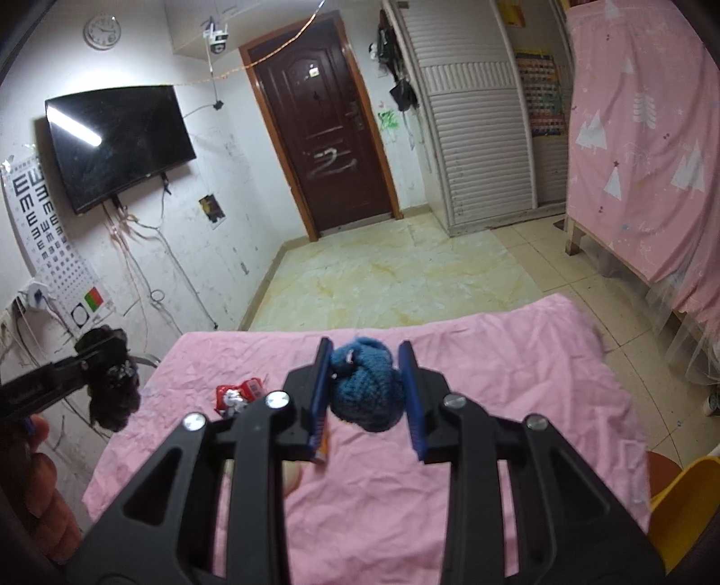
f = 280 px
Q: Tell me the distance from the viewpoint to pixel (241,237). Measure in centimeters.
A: 193.0 cm from the camera.
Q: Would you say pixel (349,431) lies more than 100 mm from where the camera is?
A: Yes
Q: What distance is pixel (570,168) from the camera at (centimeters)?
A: 112.2 cm from the camera.
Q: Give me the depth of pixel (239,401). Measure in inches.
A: I'd say 9.2 in.
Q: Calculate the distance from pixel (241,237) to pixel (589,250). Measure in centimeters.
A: They're about 237.7 cm apart.
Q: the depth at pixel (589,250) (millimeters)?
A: 1242 mm from the camera.
